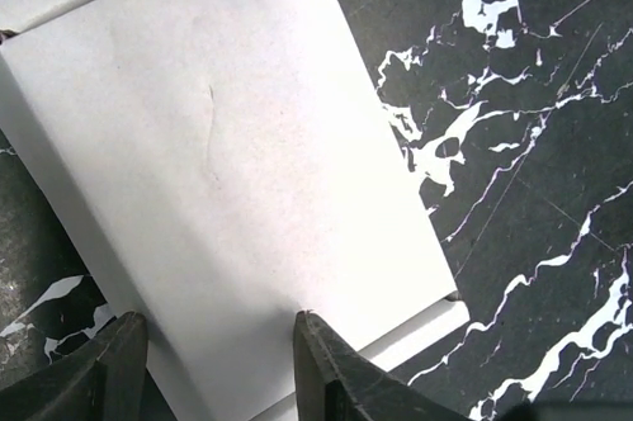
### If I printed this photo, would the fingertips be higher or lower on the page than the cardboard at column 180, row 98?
lower

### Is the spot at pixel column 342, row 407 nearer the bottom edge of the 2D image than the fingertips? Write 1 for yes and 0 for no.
1

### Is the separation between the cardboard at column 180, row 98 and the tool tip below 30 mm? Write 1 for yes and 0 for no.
0

